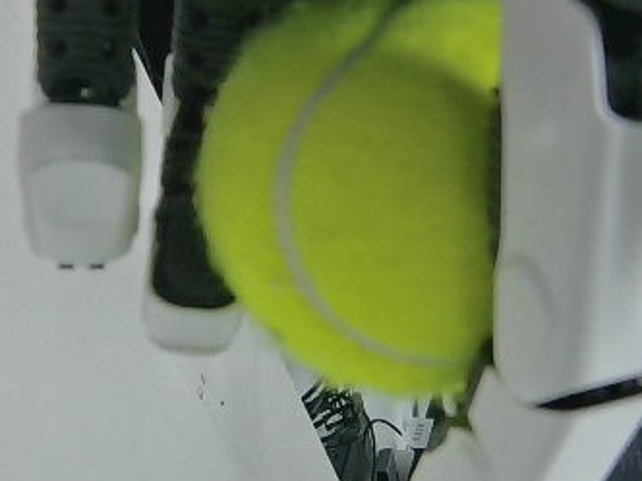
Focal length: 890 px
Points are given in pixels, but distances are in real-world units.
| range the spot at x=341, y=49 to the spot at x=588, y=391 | 2 in |
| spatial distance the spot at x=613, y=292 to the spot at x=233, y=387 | 25 in |
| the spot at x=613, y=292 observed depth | 4 in |
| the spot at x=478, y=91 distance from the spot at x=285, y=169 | 1 in |
